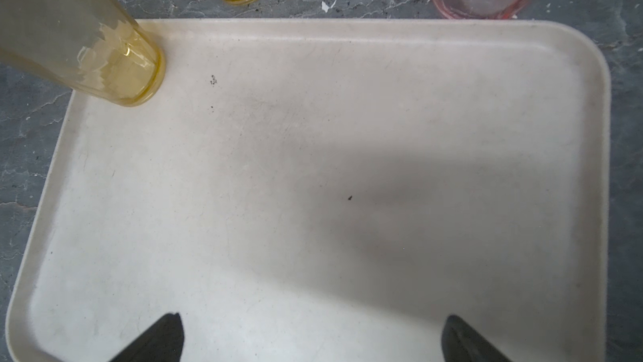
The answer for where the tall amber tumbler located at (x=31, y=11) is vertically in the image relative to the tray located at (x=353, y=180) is up.
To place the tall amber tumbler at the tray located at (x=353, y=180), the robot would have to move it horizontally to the right in the image.
